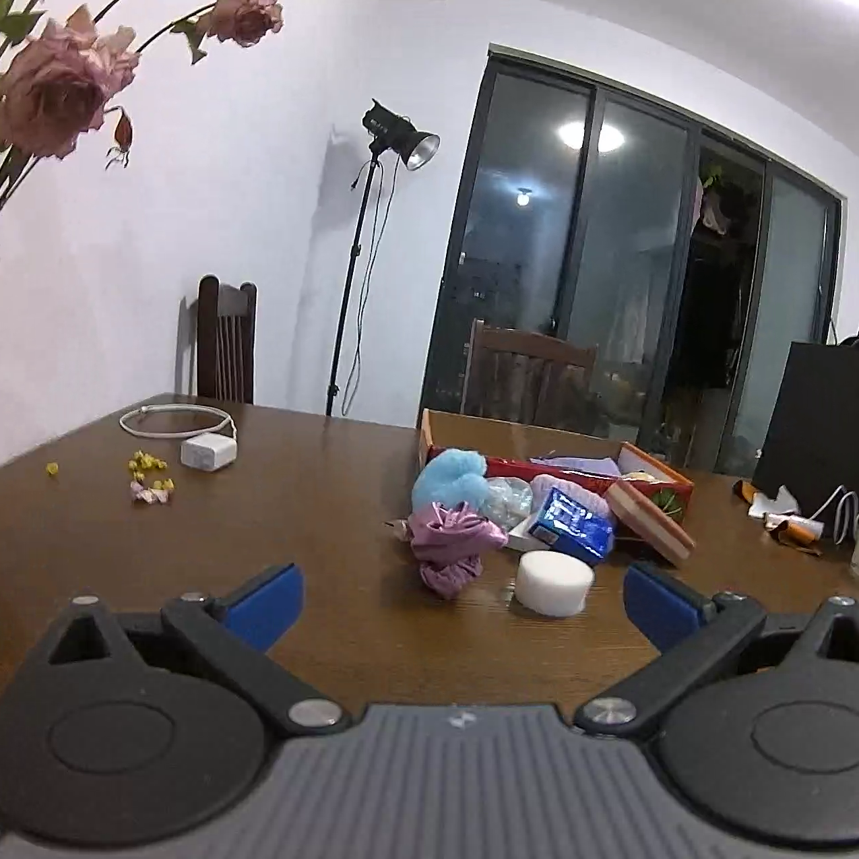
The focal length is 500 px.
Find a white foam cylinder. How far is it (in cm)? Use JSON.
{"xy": [551, 581], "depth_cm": 36.8}
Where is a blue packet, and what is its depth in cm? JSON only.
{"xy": [566, 527], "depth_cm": 45.6}
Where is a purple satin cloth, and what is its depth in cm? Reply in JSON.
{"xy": [450, 542], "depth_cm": 35.8}
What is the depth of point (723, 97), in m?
1.988
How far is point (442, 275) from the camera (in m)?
2.105
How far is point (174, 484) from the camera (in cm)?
46.4
